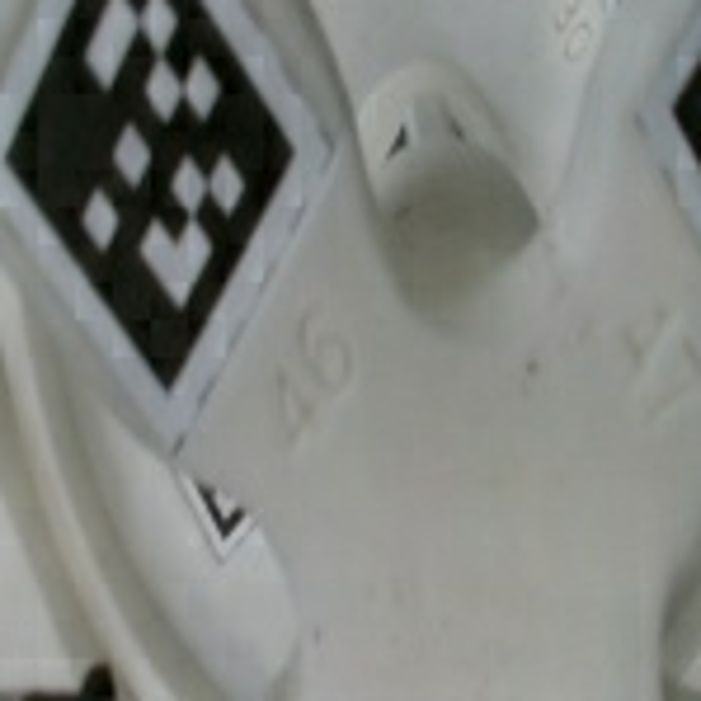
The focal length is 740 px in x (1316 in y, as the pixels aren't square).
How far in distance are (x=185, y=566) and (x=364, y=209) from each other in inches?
5.72

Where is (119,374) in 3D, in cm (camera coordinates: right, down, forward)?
(-2.4, 0.1, 7.8)

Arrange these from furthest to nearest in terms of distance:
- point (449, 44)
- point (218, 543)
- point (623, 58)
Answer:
1. point (218, 543)
2. point (449, 44)
3. point (623, 58)

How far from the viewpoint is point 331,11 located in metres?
0.175

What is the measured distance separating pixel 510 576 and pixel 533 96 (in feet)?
0.365

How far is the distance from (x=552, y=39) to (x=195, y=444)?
12.4cm

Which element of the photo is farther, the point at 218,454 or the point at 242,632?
the point at 242,632

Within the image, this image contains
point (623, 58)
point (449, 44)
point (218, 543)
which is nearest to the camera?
point (623, 58)

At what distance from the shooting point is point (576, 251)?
0.074 metres

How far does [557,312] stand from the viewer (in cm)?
7.5

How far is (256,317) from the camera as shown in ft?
0.250

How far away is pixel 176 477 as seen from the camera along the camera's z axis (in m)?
0.200

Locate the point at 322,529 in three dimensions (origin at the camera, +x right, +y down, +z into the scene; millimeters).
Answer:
(-3, 11, 80)

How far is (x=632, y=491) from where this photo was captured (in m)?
0.078

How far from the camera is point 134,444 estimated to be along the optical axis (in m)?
0.199

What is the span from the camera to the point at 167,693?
0.647 ft

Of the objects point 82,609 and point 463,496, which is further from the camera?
point 82,609

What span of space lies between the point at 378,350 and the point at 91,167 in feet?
0.099

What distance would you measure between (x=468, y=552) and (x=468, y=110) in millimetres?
108

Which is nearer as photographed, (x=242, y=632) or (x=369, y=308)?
(x=369, y=308)

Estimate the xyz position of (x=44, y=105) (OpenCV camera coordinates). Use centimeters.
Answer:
(-2.9, -1.3, 7.3)

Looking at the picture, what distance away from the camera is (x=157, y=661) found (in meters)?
0.199

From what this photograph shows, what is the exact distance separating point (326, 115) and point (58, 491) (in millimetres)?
143
